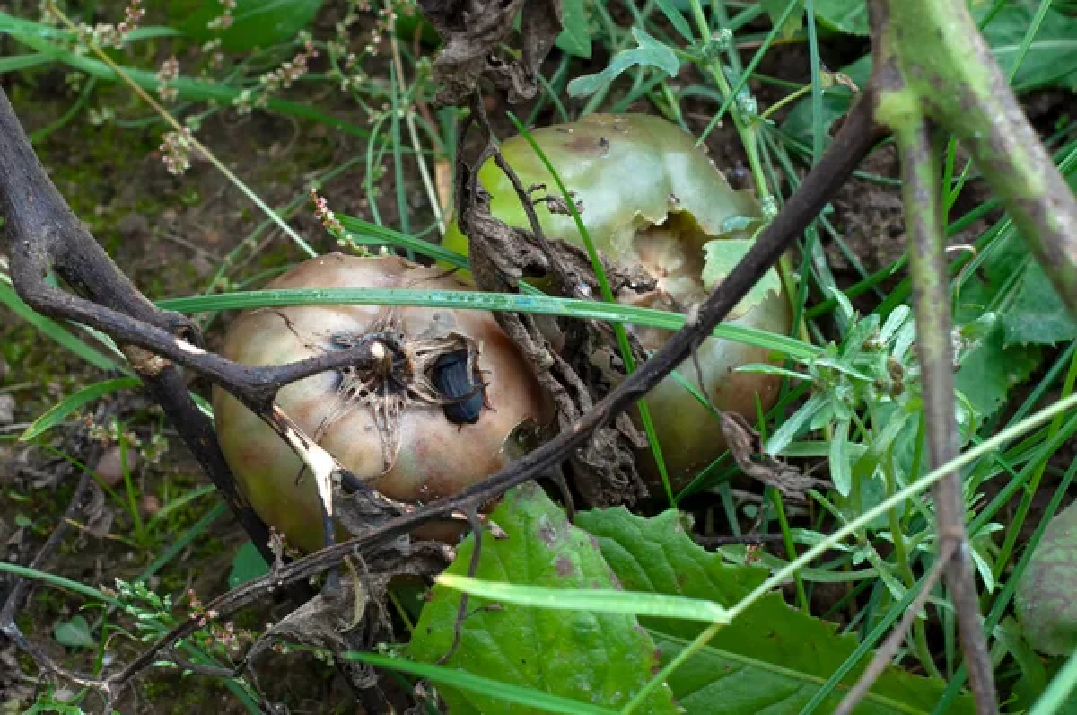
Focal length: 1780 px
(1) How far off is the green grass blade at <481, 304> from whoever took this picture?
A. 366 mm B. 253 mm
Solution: A
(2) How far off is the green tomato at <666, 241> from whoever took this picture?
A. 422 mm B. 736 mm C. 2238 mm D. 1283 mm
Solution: A
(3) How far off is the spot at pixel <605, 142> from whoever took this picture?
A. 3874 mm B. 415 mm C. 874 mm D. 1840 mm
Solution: B
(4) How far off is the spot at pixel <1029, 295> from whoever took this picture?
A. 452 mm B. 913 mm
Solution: A
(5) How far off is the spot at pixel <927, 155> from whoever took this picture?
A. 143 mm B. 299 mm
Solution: B
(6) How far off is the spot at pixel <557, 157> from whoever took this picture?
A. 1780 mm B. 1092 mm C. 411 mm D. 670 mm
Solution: C
